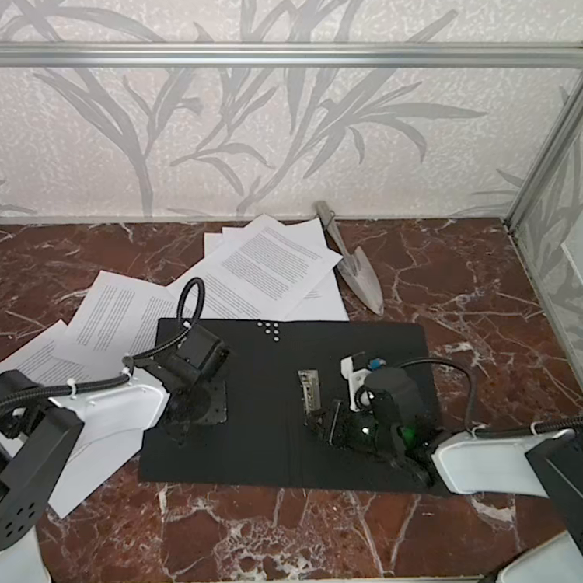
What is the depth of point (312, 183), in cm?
121.6
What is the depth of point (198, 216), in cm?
126.7
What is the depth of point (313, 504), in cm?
86.2
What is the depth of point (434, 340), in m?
1.054
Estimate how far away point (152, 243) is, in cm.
121.1
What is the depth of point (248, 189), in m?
1.226
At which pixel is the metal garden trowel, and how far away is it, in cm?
(354, 263), 116.1 cm
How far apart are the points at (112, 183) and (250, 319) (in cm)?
41.9
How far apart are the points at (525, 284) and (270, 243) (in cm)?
51.7
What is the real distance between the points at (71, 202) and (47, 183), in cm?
6.6
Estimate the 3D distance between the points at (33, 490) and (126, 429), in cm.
15.0
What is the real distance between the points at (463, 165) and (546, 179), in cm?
16.2
